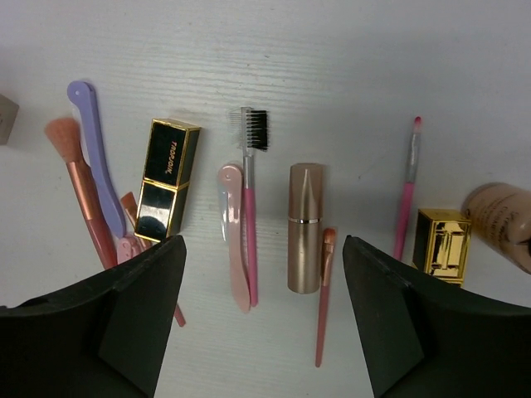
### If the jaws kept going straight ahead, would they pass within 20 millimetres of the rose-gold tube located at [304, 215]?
No

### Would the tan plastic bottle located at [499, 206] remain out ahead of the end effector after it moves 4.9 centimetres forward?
No

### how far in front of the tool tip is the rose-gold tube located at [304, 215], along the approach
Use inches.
1.4 inches

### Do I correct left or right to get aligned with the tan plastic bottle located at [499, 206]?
Right

